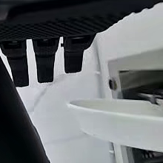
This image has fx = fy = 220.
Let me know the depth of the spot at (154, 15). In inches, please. 14.3
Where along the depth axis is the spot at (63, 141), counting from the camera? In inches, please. 22.3
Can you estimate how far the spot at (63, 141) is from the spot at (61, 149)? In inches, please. 0.9
